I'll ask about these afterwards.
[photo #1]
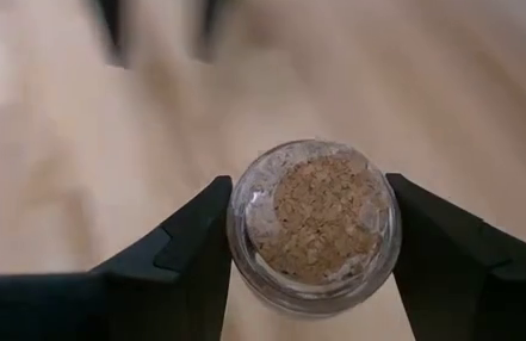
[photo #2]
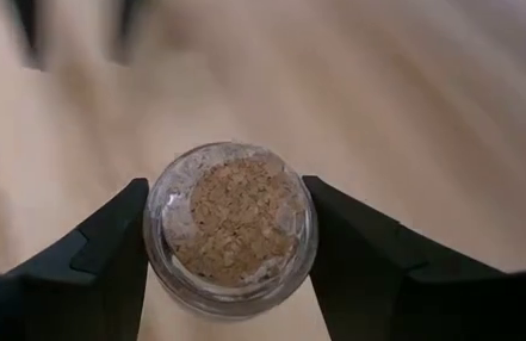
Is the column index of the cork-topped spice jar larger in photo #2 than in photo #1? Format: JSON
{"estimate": "no"}

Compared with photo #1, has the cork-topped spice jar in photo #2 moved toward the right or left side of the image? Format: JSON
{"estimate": "left"}

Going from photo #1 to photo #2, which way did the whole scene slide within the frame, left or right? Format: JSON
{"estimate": "left"}

